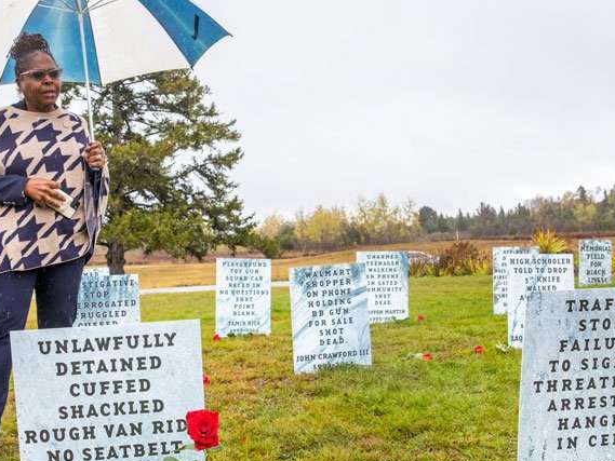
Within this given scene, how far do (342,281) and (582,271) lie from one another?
30.2 ft

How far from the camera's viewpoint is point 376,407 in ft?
16.1

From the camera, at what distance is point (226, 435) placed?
430 centimetres

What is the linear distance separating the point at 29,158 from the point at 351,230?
126 ft

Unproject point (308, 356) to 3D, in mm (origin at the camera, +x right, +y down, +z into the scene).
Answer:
(6, 1115, 6415)

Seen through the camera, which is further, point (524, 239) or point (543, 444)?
point (524, 239)

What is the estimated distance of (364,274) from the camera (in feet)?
22.1

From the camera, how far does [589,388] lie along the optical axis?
305 centimetres

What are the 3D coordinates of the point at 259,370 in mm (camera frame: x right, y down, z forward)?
(-432, 1269, 6544)

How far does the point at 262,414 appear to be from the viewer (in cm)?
488

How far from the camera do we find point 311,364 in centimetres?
641

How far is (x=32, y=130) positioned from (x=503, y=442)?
9.91 ft

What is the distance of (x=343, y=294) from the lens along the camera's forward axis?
6.65m

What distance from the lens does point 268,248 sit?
26.2 meters

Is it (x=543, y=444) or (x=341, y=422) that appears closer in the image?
(x=543, y=444)

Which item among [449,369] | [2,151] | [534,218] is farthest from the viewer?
[534,218]

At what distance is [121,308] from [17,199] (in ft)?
13.2

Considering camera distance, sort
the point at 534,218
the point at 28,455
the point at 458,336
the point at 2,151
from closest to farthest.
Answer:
the point at 28,455 → the point at 2,151 → the point at 458,336 → the point at 534,218

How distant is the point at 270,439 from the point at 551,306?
6.25 ft

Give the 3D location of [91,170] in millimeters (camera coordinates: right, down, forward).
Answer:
(-1131, -317, 3752)

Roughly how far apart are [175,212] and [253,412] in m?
19.9

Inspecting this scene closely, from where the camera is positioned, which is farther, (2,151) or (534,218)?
(534,218)

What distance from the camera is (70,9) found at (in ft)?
15.2
